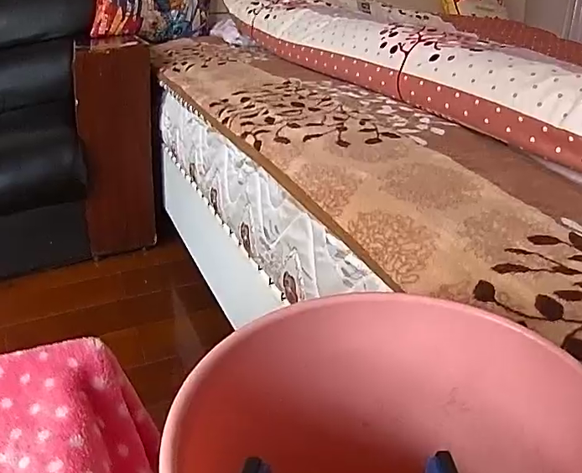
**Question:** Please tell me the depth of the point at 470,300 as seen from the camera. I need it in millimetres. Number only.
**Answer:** 356

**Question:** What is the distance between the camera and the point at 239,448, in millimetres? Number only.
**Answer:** 242

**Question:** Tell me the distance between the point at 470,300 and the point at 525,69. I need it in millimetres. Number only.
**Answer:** 389

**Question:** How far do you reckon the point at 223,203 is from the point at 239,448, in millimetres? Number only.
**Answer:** 622

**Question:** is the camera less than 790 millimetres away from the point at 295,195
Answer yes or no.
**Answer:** Yes

